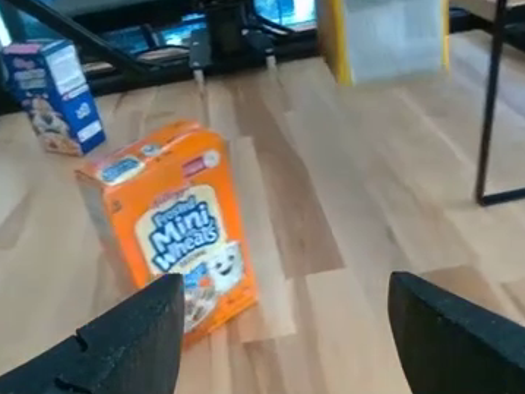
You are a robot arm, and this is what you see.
(1) distance gripper fingertips→the orange box seen at [158, 189]?
Solution: 15.0 cm
